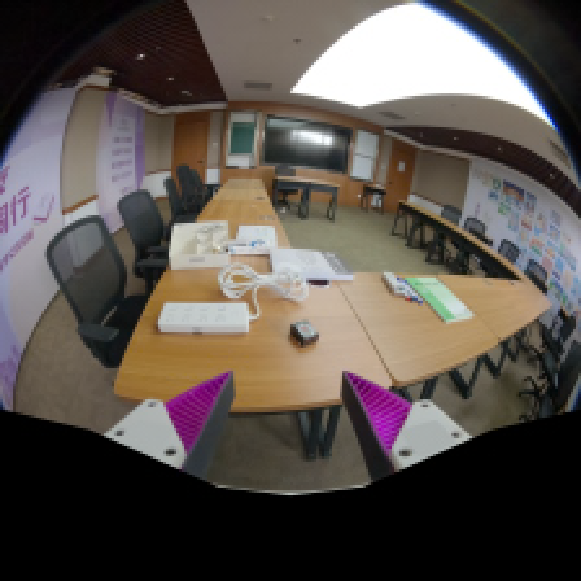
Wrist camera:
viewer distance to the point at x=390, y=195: 243 inches
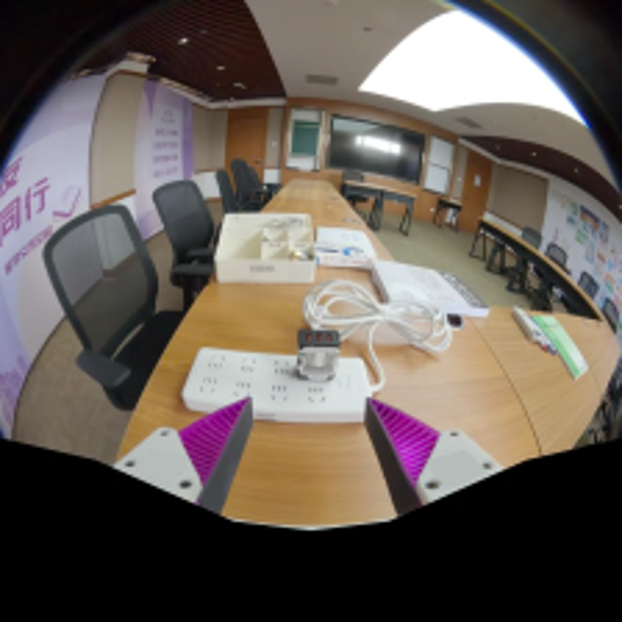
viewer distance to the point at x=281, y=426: 10 inches
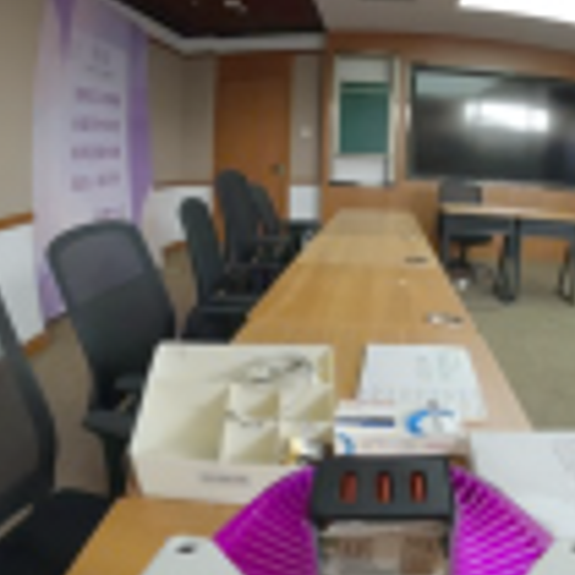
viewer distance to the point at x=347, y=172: 214 inches
